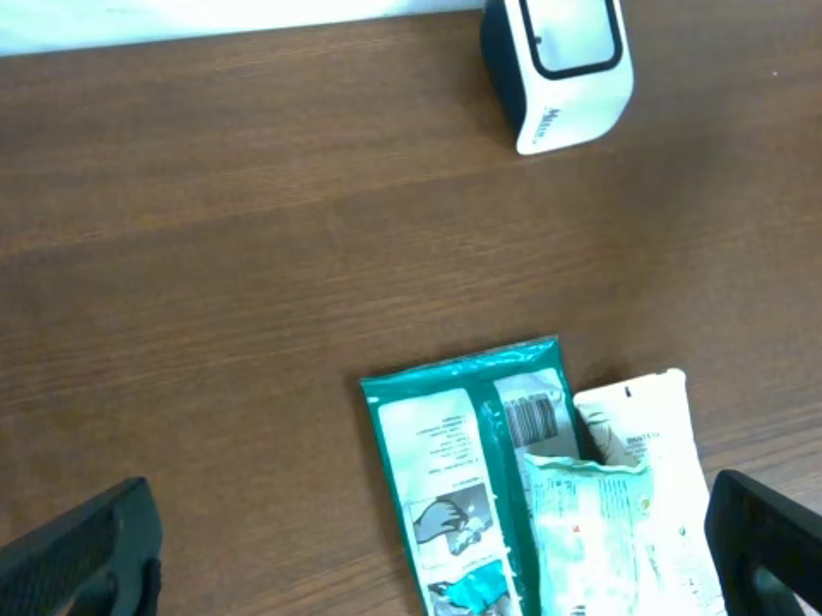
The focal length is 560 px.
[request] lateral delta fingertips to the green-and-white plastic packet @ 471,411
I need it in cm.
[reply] 2.3 centimetres right
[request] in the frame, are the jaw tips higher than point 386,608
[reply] Yes
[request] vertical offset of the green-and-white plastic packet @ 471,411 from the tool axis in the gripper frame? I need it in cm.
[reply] 14.8 centimetres down
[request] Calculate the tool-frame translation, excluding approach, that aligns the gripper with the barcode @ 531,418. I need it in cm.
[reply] 6.4 centimetres right; 15.9 centimetres down
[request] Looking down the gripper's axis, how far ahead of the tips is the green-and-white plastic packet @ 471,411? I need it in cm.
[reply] Roughly 22.7 centimetres
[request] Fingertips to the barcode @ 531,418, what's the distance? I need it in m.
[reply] Roughly 0.290 metres
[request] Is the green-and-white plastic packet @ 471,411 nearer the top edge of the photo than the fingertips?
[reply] Yes
